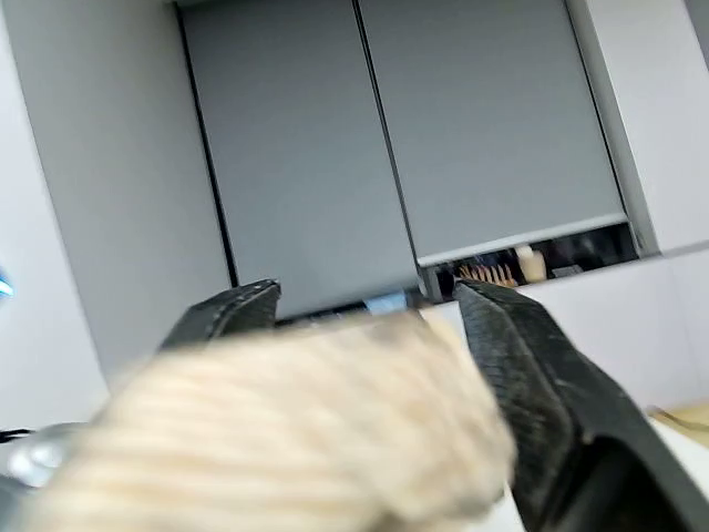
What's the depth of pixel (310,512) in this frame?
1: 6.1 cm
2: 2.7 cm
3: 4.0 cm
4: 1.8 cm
1: 6.1 cm
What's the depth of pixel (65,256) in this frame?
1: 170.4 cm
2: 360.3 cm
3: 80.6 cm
3: 80.6 cm
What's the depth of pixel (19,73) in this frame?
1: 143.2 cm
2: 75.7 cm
2: 75.7 cm
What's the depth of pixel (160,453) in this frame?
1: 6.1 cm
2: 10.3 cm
1: 6.1 cm
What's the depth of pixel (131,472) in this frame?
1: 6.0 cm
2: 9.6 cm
1: 6.0 cm
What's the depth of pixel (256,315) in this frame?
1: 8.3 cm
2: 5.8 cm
1: 8.3 cm
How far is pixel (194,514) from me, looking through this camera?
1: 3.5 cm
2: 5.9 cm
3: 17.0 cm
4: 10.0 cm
2: 5.9 cm
